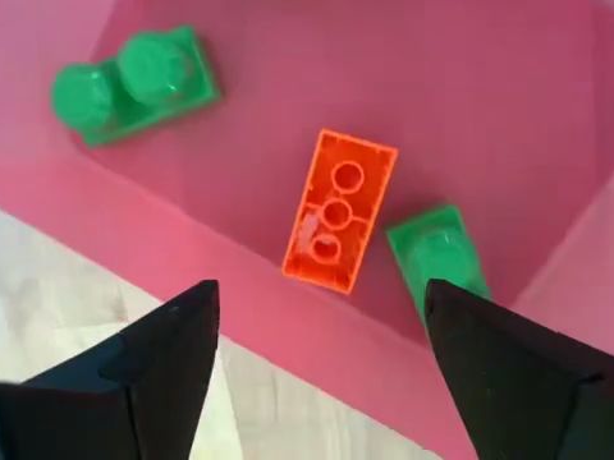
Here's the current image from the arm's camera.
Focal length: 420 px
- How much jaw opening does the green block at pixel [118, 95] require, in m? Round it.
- around 0.03m
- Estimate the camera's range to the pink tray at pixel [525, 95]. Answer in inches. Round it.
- around 7in
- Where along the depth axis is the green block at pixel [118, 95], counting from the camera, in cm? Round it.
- around 17cm
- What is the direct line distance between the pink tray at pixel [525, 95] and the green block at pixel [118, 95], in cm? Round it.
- around 17cm
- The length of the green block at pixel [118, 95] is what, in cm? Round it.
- around 6cm
